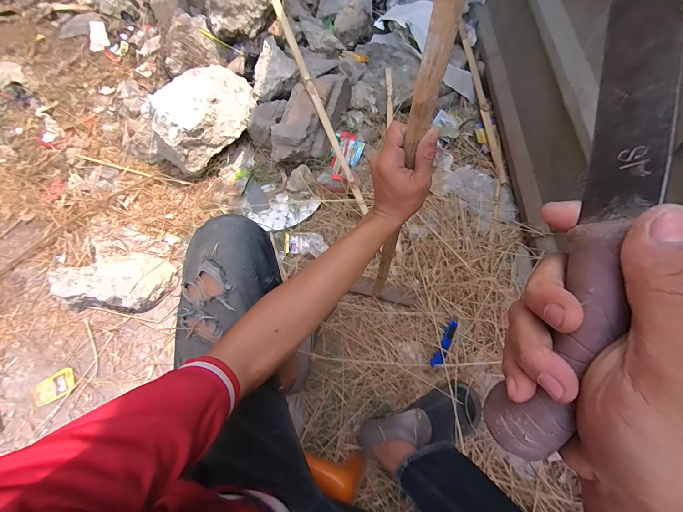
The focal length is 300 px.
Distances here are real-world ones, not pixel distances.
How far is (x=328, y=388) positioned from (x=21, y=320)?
2.924 feet

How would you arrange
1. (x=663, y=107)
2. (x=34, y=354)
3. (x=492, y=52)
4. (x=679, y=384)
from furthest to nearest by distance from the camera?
(x=492, y=52) > (x=34, y=354) > (x=663, y=107) > (x=679, y=384)

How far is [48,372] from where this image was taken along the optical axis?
2.661 feet

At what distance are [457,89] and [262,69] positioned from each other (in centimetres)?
69.5

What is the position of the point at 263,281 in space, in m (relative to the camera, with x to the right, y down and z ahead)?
(-0.118, 0.039, 0.457)

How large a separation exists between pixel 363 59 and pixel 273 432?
118.5 centimetres

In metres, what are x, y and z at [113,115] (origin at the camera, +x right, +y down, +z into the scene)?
(-0.840, -0.520, 1.106)

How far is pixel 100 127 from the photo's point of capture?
108.7 cm

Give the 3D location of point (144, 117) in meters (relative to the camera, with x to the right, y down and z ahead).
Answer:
(-0.716, -0.503, 1.089)

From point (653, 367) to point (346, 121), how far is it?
3.505 ft

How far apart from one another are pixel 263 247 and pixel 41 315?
34.14 inches

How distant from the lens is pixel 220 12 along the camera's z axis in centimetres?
100.2

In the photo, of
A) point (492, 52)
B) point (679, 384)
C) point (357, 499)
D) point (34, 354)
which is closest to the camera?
point (679, 384)

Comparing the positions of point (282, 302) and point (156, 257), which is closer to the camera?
point (282, 302)

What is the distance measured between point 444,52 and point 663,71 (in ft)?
0.541

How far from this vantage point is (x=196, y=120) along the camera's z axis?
848mm

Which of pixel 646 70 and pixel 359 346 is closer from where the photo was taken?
pixel 646 70

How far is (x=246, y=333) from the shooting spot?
357 mm

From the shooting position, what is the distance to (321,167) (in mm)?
1025

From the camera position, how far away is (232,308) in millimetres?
426

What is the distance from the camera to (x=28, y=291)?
2.916 feet

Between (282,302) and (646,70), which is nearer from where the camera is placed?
(646,70)

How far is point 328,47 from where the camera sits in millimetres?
1116
